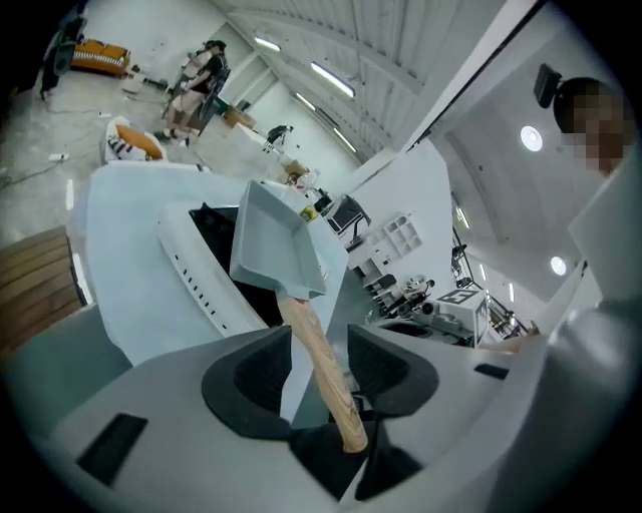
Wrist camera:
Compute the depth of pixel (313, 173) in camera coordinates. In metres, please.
0.619 m
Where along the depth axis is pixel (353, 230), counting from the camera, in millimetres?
2776 mm
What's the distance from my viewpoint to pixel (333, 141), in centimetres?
492.7 cm
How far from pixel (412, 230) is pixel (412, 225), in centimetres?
12.7 cm
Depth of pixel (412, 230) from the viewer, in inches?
135.4 in
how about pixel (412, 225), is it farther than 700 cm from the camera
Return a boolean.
false
